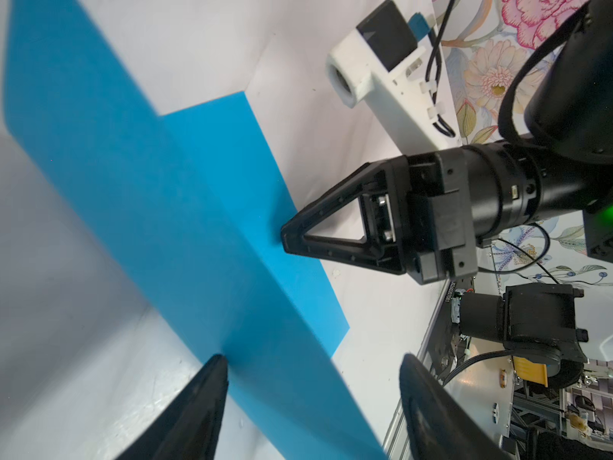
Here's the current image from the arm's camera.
Query: What distance is the spot at <413, 110> from the camera at?
(A) 0.149 metres
(B) 0.473 metres
(C) 0.266 metres
Result: A
Query: What distance is the spot at <559, 140> from the camera at?
(A) 0.390 metres
(B) 0.225 metres
(C) 0.130 metres
(D) 0.674 metres
Result: C
Query: What distance is the spot at <510, 258> from the camera at?
(A) 0.916 metres
(B) 0.629 metres
Result: B
